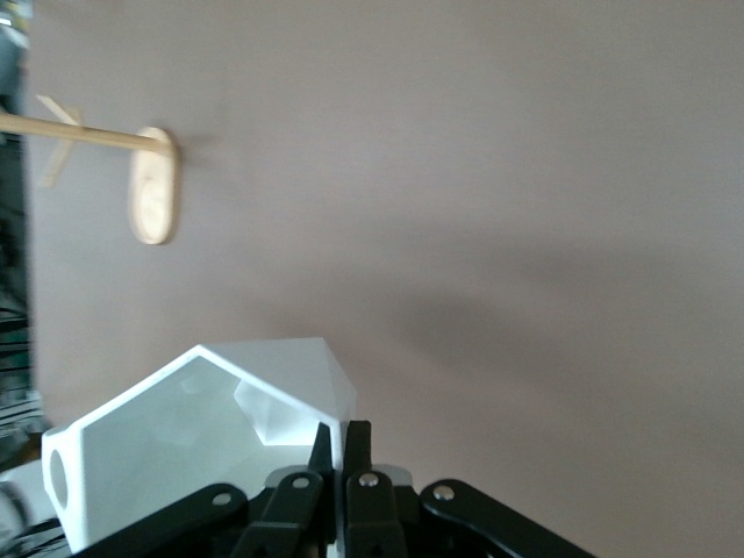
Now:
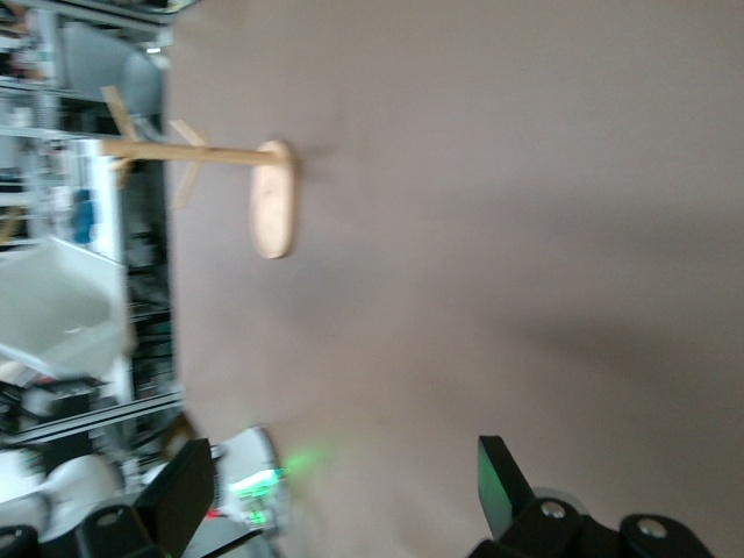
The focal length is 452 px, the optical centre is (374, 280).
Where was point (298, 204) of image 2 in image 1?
[180, 190]
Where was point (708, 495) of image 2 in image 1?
[509, 409]
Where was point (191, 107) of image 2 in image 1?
[58, 87]
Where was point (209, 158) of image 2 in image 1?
[84, 138]
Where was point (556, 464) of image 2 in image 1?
[407, 406]
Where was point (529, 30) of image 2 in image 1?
[385, 47]
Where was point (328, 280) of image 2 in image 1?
[210, 264]
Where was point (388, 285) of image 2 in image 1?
[268, 265]
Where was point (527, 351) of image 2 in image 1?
[384, 313]
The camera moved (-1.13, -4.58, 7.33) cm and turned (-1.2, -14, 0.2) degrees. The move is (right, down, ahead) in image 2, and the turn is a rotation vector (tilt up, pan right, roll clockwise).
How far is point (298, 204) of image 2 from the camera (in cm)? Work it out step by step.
Match in image 1: (180, 190)
Lens distortion: small
Without the rotation = (180, 190) rotated by (1.2, 14, -0.2) degrees = (300, 187)
Disparity in y = 187 − 204 = -17 px
Pixels from centre = 187 − 280 = -93 px
Depth = (focal length × move down − pixels from centre × move ahead) ÷ disparity = (452 × (-4.58) − (-93) × 7.33) ÷ (-17) = (-2070.16 − (-681.69)) ÷ (-17) = -1388.47 ÷ (-17) = 81.7 cm
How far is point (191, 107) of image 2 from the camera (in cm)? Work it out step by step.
Match in image 1: (58, 87)
Lens distortion: small
Without the rotation = (58, 87) rotated by (1.2, 14, -0.2) degrees = (198, 101)
Disparity in x = 198 − 191 = 7 px, too small to triangulate
Depth by eye ≈ 121.8 cm
